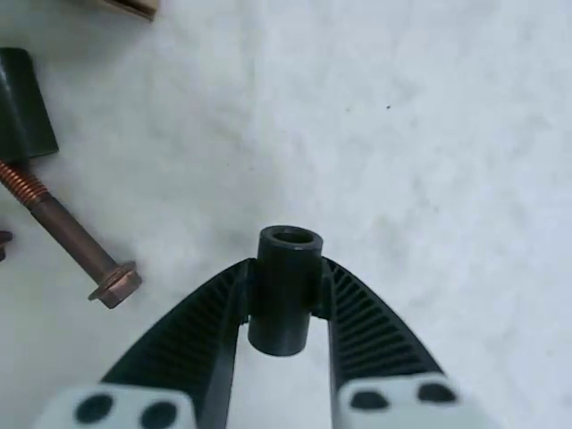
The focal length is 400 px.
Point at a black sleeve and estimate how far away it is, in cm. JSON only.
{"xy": [286, 305], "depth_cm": 11.7}
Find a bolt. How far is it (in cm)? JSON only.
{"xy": [67, 236], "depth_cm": 13.9}
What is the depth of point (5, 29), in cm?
13.1
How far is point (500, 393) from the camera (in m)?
0.168
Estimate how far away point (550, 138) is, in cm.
13.8
